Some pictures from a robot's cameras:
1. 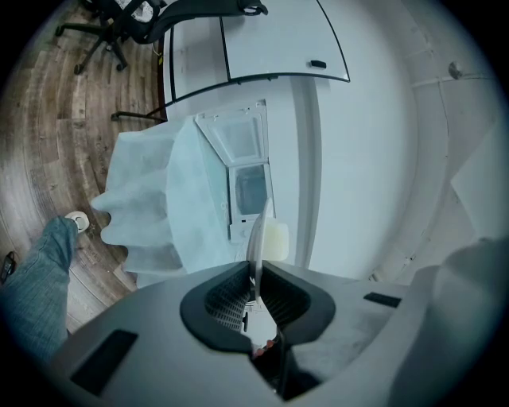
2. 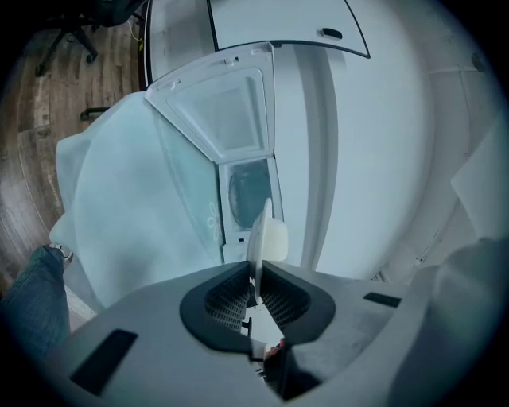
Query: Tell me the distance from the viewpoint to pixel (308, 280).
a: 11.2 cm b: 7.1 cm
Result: b: 7.1 cm
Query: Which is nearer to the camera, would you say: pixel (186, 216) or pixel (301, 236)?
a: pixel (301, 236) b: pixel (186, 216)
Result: b: pixel (186, 216)
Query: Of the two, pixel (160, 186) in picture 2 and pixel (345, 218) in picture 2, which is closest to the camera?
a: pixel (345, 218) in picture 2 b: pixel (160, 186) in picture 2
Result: b: pixel (160, 186) in picture 2
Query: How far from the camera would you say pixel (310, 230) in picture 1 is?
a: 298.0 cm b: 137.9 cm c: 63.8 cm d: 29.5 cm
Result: b: 137.9 cm
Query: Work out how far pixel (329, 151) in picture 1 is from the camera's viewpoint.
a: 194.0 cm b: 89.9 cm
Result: b: 89.9 cm
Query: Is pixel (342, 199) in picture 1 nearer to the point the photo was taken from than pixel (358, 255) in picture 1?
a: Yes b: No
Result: a: Yes
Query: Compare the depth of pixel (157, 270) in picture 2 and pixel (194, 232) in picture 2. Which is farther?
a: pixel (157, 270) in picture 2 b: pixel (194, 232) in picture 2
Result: b: pixel (194, 232) in picture 2
